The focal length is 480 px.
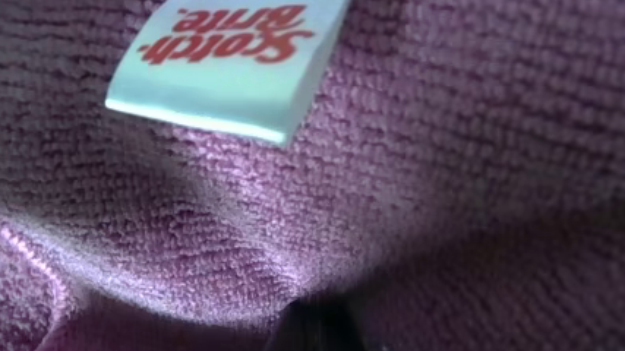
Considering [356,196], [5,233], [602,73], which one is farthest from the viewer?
[5,233]

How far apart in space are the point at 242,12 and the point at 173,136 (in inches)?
1.24

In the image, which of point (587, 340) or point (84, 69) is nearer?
point (587, 340)

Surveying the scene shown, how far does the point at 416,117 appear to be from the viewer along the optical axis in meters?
0.082

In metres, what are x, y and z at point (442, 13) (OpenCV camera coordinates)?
(0.022, -0.027, 0.078)

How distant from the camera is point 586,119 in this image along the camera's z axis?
0.073m

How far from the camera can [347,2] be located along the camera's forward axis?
8.1 centimetres

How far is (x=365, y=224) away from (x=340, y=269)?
0.013 metres

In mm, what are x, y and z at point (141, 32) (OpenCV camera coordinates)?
(-32, -27, 87)

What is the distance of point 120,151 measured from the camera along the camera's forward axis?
0.349 ft

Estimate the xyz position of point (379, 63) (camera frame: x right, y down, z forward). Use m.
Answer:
(0.012, -0.020, 0.083)

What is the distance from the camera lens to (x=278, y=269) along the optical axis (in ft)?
0.355

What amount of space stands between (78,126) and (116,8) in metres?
0.028

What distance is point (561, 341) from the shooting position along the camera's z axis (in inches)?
3.18

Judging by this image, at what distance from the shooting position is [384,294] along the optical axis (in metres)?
0.100

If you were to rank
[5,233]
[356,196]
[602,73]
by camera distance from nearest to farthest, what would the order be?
[602,73]
[356,196]
[5,233]

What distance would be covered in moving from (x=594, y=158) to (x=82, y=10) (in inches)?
4.06

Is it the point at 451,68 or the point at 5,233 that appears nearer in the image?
the point at 451,68

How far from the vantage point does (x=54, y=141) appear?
10.6 cm

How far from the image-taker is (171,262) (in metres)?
0.111

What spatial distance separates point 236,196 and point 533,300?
0.061 metres

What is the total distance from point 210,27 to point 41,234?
7.2 cm

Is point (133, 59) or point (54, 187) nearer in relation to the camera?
point (133, 59)
